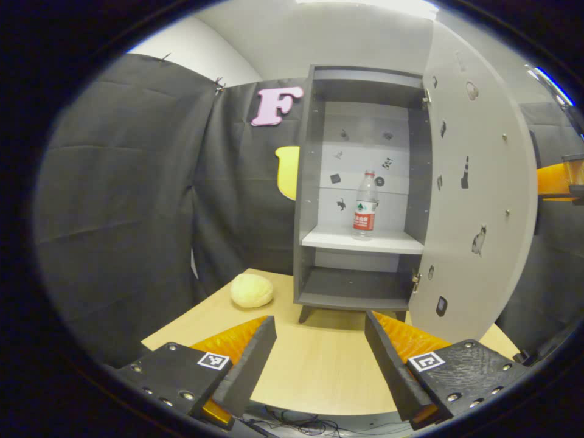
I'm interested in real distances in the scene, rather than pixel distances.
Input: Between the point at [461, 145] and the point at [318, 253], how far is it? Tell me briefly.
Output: That's roughly 27 in.
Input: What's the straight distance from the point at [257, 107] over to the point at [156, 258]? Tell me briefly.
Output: 45 in
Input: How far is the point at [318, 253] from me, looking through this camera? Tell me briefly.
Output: It's about 31 in away.
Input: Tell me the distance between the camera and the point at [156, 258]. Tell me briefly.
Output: It's roughly 34 in from the lens.
